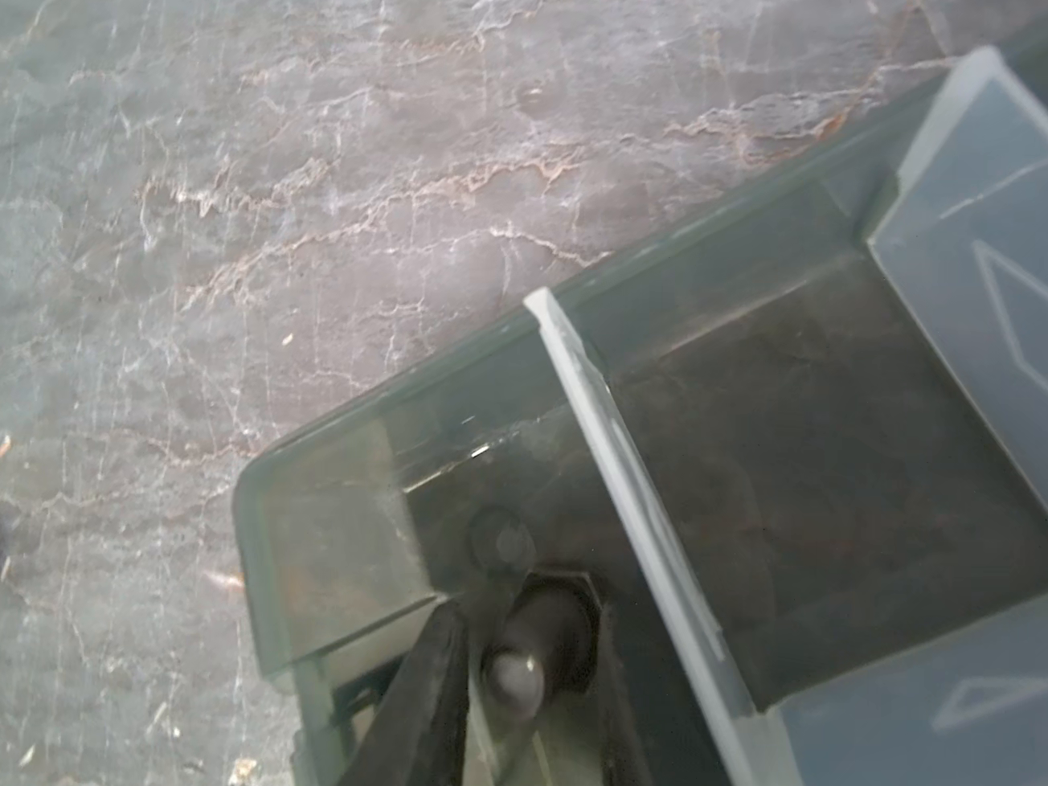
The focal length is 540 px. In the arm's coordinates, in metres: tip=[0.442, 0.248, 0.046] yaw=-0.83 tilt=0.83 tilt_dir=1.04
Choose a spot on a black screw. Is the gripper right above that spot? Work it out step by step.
Black screw: pixel (547, 644)
Spot straight below the gripper: (527, 642)
Gap right in the picture ≈ 0.005 m
Gap up in the picture ≈ 0.001 m
Picture right, in the arm's axes = (cos(yaw), sin(yaw)) = (cos(-0.83), sin(-0.83)) = (0.675, -0.738)
Picture up, in the arm's axes = (-sin(yaw), cos(yaw)) = (0.738, 0.675)
Move = gap right × picture right + gap up × picture up = 0.005 × (0.675, -0.738) + 0.001 × (0.738, 0.675) = (0.004, -0.003) m
New position = tip + move = (0.442, 0.248) + (0.004, -0.003) = (0.446, 0.245) m
Distance to move = √(0.004² + (-0.003)²) = 0.005 m
Lined up (within 0.02 m)? 0.005 < 0.02, so yes
